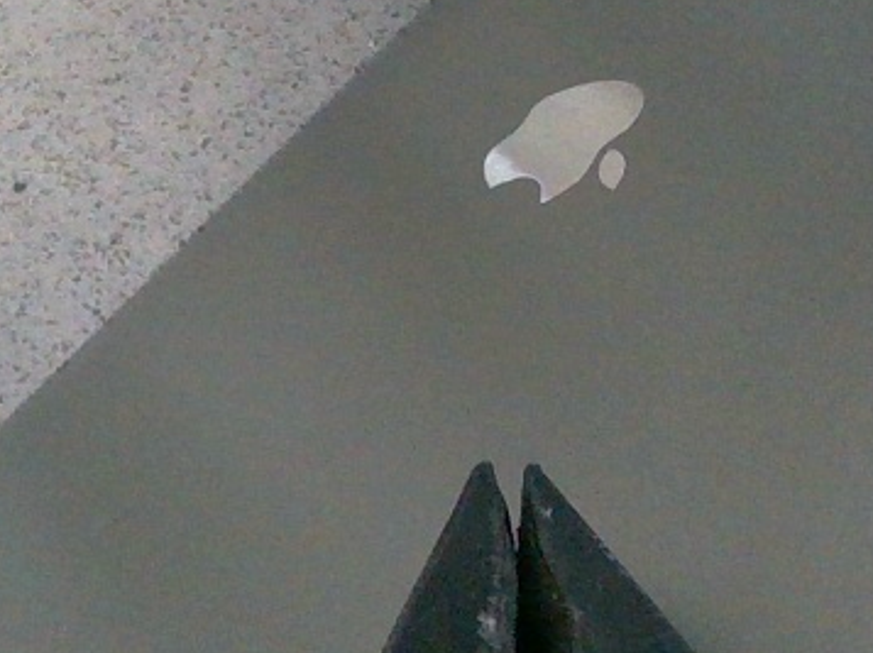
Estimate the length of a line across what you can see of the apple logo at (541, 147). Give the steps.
Real size ≈ 3.7 cm
Edges: (485, 160), (628, 128)
Size in pixels = sqrt((628 - 485)^2 + (160 - 128)^2) = 147 px
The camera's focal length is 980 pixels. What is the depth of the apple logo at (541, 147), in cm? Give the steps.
Distance from the camera = focal length * real size / size in pixels = 980 * 3.7 / 147 = 24.7 cm
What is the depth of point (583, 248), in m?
0.235
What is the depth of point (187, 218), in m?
0.276
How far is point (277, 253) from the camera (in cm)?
25.9
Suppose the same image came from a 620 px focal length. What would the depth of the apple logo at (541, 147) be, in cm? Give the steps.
Distance from the camera = focal length * real size / size in pixels = 620 * 3.7 / 147 = 15.6 cm
